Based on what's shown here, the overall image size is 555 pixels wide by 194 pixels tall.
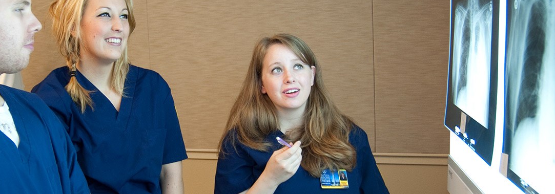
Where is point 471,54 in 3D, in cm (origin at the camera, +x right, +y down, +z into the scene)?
(56, -12, 187)

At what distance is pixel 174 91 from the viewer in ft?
11.5

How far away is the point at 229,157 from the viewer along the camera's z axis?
6.59ft

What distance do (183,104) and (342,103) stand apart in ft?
2.87

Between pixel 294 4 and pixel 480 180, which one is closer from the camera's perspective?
pixel 480 180

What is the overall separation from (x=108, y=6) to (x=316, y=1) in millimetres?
1413

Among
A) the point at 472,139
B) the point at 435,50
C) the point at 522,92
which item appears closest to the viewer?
the point at 522,92

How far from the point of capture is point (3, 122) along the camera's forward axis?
1.48 meters

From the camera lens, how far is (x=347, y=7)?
3.19 meters

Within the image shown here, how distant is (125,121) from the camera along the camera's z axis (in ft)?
6.82

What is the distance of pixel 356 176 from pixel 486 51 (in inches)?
21.4

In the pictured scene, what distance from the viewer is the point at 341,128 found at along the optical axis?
6.76 ft

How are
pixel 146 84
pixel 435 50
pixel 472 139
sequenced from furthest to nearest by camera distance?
1. pixel 435 50
2. pixel 146 84
3. pixel 472 139

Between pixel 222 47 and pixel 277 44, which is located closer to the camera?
pixel 277 44

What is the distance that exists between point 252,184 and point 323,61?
1350mm

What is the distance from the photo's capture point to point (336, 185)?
1932mm

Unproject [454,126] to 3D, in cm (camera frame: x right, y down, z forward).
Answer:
(57, 9, 209)

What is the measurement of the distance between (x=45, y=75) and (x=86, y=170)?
179 centimetres

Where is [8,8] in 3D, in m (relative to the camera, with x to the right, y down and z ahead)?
(-0.60, -0.20, 1.40)

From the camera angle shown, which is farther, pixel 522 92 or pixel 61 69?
pixel 61 69

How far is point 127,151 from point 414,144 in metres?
1.63

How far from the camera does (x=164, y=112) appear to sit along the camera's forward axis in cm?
220

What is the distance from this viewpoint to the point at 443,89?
10.3 feet
